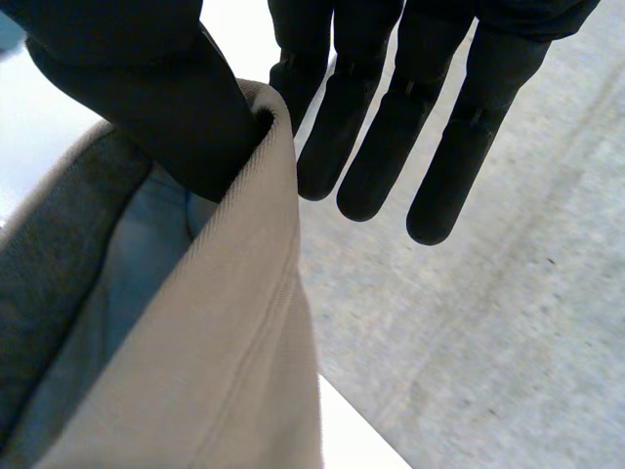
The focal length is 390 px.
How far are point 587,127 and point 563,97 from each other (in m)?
0.069

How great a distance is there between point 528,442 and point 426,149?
0.536 m

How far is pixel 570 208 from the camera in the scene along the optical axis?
61.9cm

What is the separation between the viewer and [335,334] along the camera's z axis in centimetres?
80.2

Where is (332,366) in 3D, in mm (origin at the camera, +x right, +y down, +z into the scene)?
(48, 278, 790)

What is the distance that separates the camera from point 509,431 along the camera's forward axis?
60.3 centimetres

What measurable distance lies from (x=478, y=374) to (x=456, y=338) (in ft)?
0.216

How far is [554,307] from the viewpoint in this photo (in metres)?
0.604

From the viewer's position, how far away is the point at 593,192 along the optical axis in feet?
1.992

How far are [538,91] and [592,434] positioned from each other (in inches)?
22.00

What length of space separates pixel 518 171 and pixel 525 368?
332 millimetres

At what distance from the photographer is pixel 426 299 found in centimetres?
71.6

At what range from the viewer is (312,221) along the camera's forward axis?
2.930 ft

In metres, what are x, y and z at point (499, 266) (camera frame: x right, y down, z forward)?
(0.327, 0.060, 0.659)

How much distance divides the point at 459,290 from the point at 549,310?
0.459 feet

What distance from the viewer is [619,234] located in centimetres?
57.8

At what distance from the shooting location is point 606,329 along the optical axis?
562 mm

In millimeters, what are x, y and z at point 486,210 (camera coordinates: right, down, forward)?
(319, -37, 689)
